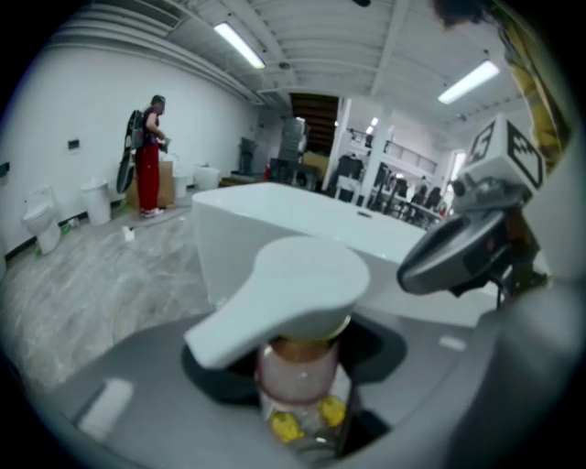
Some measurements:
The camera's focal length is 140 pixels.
- Depth-wise, the bathtub seen at (x=274, y=229) or the surface at (x=304, y=170): which comes first?
- The bathtub seen at (x=274, y=229) is nearer.
- Could you figure out which of the surface at (x=367, y=305) and the surface at (x=194, y=225) is farther away?
- The surface at (x=194, y=225) is further.
- So which is further, the surface at (x=237, y=172) or the surface at (x=284, y=216)?
- The surface at (x=237, y=172) lies farther out.
- I wonder if the surface at (x=238, y=225) is further away from the camera than the surface at (x=189, y=284). Yes or no?
- No.
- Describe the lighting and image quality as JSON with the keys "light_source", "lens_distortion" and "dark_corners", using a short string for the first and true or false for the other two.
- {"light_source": "overhead strip lights", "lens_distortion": true, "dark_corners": true}
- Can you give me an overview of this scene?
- This is a fisheye view of a large indoor room with white walls, a grey floor and a white tub in the middle. A person in red trousers wearing something on their back stands at the left near some toilets, and there are chairs and other items towards the back. Close to the camera are a grey gripper and a white, rounded object with a handle-like arm.
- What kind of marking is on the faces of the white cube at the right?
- Black-and-white square marker pattern
